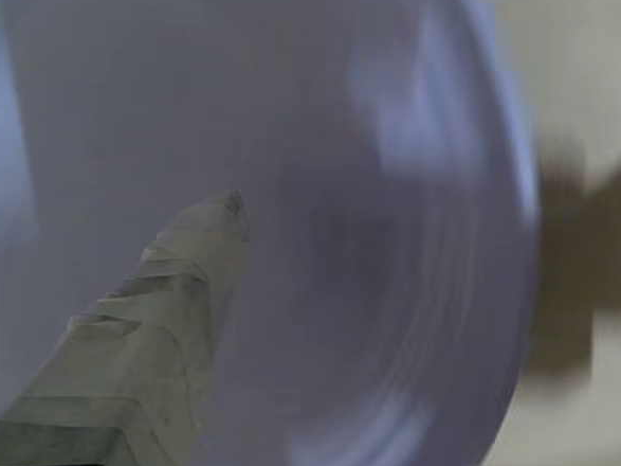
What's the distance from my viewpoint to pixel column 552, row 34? 12.3 cm.
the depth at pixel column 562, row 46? 12.3 cm.
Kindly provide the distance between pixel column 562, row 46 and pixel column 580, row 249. 4.1 cm.
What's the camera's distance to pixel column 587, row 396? 14.1 cm.
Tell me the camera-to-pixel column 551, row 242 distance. 13.5 cm.
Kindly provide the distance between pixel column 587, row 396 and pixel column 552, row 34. 7.7 cm.
